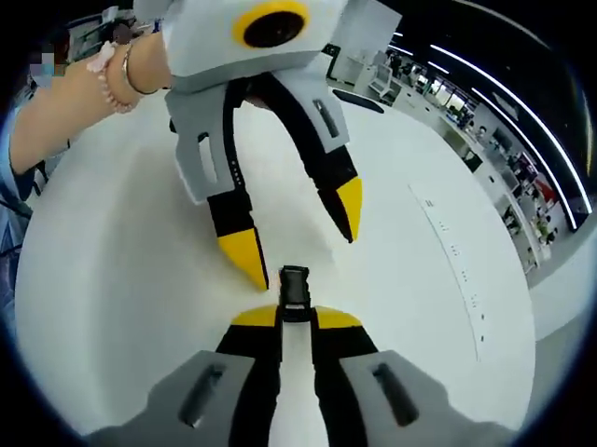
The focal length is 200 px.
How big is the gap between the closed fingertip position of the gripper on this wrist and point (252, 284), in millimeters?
45

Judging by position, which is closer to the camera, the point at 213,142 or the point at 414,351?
the point at 213,142

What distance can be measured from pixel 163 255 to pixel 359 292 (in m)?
0.156

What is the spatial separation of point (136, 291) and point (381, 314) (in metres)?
0.191

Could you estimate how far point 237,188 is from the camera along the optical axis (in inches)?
3.83

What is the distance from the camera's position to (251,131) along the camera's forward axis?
23.5 cm

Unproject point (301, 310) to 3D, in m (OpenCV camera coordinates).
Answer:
(0.002, 0.059, 0.123)

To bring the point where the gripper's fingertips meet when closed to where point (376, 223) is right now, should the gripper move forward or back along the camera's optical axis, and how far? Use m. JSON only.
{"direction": "forward", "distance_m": 0.069}

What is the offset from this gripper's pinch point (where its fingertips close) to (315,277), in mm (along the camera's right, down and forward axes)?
(2, -13, 18)

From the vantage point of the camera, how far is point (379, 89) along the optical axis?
7.660ft

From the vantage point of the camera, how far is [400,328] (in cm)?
13.6

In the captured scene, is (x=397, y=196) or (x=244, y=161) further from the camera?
(x=397, y=196)

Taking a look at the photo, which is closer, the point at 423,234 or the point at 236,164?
the point at 236,164

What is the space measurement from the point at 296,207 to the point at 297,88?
0.355 ft

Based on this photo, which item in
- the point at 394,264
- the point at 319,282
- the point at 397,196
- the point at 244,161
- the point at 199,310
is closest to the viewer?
the point at 199,310

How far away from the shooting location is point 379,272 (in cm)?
16.3

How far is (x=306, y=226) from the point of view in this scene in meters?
0.170

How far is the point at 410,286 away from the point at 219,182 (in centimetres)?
18.5

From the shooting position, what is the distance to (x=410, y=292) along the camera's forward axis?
0.159 meters

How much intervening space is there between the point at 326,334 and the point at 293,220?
0.359 feet

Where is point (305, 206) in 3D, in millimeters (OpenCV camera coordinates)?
(7, -15, 183)

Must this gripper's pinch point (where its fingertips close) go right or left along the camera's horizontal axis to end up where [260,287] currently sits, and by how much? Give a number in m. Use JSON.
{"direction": "left", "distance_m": 0.037}

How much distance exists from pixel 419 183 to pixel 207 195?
321mm

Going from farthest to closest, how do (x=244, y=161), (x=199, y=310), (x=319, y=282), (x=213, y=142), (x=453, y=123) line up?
(x=453, y=123) > (x=244, y=161) > (x=319, y=282) > (x=199, y=310) > (x=213, y=142)

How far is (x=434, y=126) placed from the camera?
1.735m

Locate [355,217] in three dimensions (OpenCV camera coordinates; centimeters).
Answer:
(3.9, -0.4, 12.9)

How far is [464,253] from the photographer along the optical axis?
0.221m
